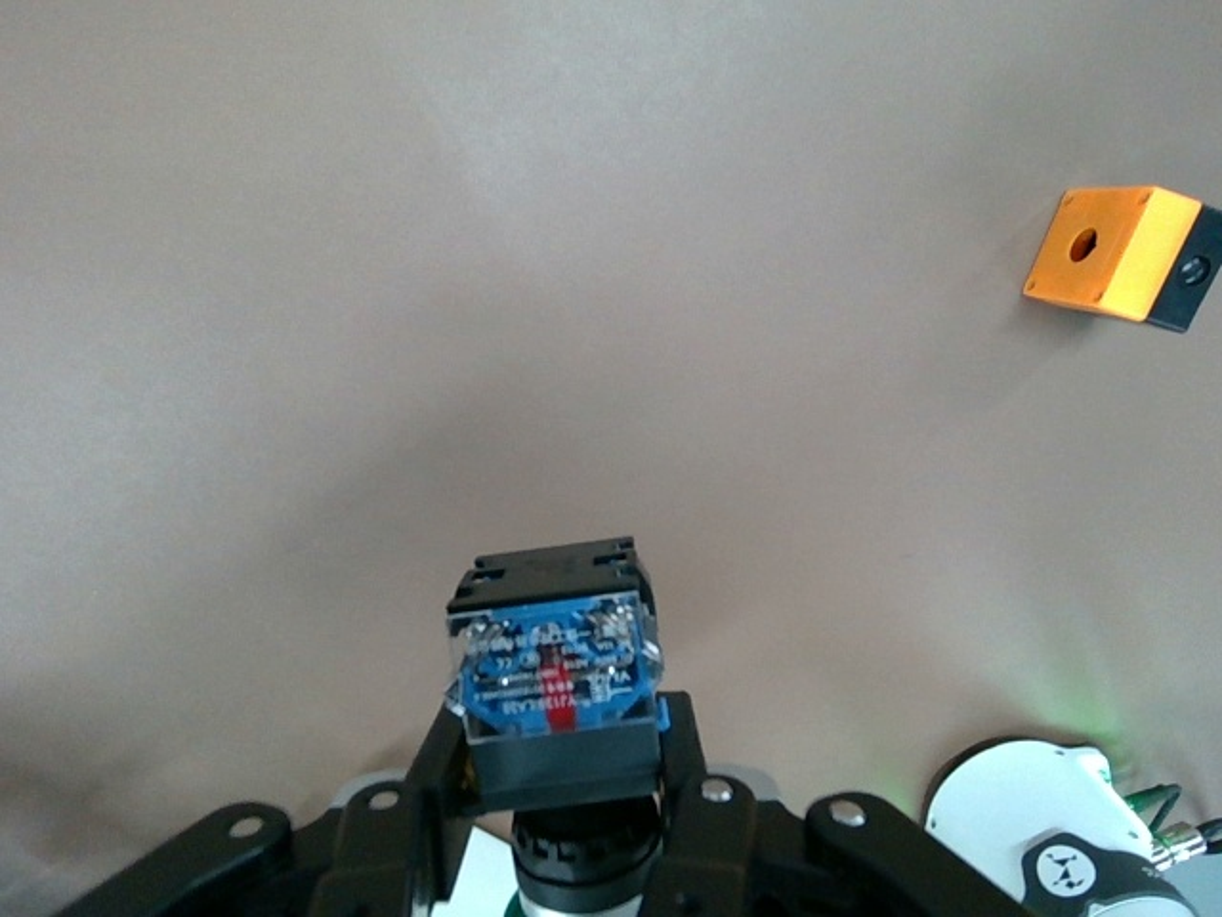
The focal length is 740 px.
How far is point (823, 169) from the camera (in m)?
0.466
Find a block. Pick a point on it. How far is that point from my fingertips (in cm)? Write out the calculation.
Where the fingertips would meet: at (566, 730), depth ≈ 16.4 cm
Block: at (1127, 253), depth ≈ 42.9 cm
Forward = object depth − fingertip depth = 42.9 − 16.4 = 26.5 cm
Right of the fingertips ≈ 31.1 cm
Down from the fingertips ≈ -18.2 cm
Total distance = √(forward² + right² + down²) = √(26.5² + 31.1² + (-18.2)²) = 44.7 cm
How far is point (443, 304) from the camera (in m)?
0.468
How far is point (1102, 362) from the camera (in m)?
0.532
